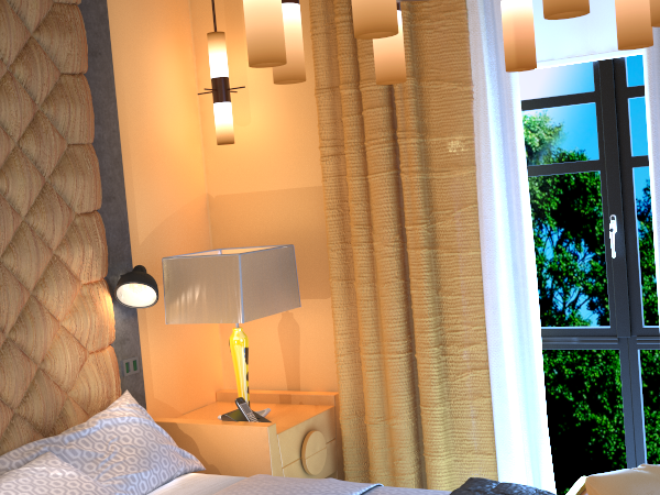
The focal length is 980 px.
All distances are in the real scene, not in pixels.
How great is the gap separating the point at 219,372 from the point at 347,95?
1.63 m

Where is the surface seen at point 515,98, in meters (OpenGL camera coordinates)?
(0.78, 0.63, -4.13)

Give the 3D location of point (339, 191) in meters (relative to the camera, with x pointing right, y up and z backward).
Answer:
(0.04, 0.25, -4.47)

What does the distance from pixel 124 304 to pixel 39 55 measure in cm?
111

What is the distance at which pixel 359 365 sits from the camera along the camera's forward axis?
453cm

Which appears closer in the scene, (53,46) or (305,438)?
(53,46)

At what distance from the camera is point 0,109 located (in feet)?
12.2

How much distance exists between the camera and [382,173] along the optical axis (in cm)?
430

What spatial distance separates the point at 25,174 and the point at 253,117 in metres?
1.38

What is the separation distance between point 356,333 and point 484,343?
2.02 feet

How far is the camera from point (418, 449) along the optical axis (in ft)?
14.5

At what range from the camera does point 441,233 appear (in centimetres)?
427

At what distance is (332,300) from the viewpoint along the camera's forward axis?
14.8ft

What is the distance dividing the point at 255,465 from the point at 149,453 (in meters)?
0.52

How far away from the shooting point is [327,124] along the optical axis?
14.6 feet

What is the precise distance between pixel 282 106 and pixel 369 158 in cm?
66

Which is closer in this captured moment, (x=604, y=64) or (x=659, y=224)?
(x=659, y=224)

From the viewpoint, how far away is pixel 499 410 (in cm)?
420

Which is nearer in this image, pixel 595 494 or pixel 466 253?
pixel 595 494

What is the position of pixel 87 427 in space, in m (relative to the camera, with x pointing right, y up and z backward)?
(-0.96, -0.71, -3.84)

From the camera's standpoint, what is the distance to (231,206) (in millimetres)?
4954

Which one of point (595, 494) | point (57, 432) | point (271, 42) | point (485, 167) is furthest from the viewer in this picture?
point (485, 167)

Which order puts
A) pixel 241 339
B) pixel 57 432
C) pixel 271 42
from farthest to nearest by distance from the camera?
pixel 241 339 > pixel 57 432 > pixel 271 42
